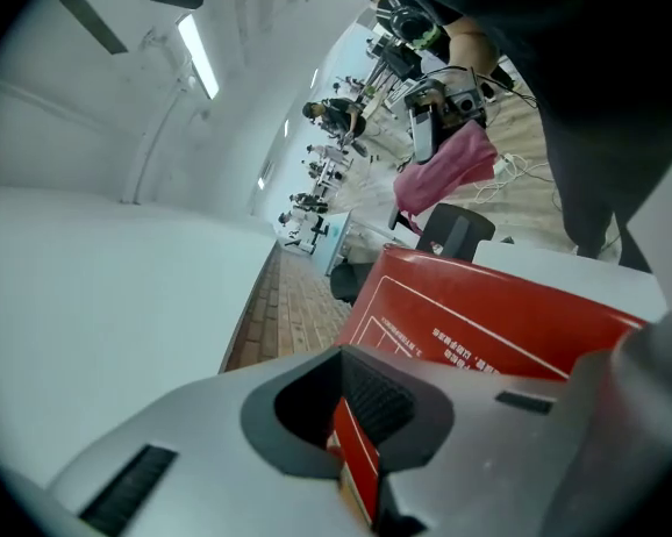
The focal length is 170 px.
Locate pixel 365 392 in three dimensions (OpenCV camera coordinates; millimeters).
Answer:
(15, 65, 81)

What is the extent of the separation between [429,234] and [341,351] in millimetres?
1277

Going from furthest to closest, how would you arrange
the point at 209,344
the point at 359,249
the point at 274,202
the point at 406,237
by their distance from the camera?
the point at 274,202 > the point at 359,249 > the point at 406,237 > the point at 209,344

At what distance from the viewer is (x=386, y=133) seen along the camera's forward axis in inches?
99.06

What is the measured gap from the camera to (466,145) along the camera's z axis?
14.3 centimetres

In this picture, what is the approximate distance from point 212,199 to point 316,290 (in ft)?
8.565

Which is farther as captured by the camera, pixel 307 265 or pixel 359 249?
pixel 359 249

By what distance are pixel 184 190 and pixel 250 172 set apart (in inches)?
46.00

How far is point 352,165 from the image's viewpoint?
3.958 metres

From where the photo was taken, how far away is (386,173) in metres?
2.695

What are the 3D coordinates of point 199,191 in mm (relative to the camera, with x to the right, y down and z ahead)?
(-2292, -1266, 2337)

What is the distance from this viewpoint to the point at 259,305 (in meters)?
0.824

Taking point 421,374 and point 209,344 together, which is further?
point 209,344

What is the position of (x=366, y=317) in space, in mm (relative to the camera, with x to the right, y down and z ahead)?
(32, 52, 180)

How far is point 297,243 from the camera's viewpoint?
3154 millimetres

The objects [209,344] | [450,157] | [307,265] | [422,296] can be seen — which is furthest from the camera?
[307,265]

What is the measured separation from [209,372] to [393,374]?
1.009ft

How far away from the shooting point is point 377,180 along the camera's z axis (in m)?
2.906

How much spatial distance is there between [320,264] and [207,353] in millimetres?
2209

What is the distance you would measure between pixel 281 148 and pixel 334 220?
2159mm

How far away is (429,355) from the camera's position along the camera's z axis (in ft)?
0.328

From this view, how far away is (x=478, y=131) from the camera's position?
12.9 cm

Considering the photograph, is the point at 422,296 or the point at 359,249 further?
the point at 359,249
